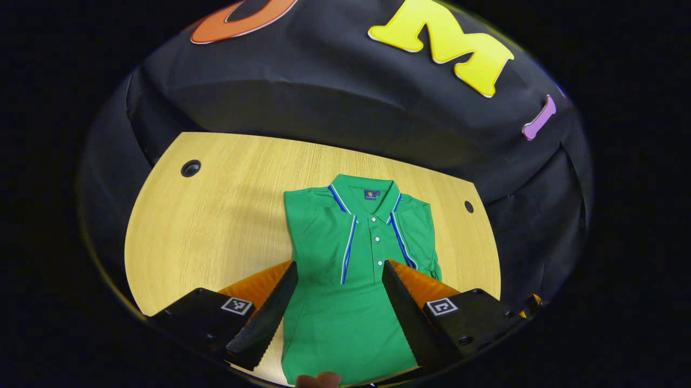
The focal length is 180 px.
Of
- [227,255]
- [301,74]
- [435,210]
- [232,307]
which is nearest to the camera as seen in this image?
[232,307]

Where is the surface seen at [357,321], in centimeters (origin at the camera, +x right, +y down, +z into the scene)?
(2.3, 23.5, 21.2)

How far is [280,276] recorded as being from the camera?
0.113 metres

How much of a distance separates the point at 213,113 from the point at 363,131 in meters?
0.393

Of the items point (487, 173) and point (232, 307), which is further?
point (487, 173)

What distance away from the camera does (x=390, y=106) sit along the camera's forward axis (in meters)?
0.319

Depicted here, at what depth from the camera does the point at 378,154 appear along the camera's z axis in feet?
1.538

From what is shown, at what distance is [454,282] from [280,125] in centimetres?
60.2

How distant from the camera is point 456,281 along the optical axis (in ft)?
0.995

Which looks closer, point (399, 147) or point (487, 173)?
point (399, 147)

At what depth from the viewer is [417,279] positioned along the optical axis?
106 millimetres

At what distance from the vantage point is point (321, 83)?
0.271m

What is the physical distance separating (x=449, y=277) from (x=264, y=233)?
409 millimetres

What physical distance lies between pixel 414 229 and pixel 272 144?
40.2 cm

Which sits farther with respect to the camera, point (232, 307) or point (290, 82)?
point (290, 82)

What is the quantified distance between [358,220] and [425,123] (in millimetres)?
302

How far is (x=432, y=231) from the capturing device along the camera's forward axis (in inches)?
14.11

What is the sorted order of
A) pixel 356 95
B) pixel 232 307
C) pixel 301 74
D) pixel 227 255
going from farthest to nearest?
pixel 356 95 > pixel 301 74 > pixel 227 255 > pixel 232 307

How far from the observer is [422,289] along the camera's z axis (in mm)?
91

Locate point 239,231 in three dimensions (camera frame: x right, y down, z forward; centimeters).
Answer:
(-17.5, 6.8, 24.7)

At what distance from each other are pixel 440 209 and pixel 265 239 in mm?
431

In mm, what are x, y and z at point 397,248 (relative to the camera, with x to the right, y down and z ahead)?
(107, 118, 317)

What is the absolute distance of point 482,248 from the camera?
1.287 ft
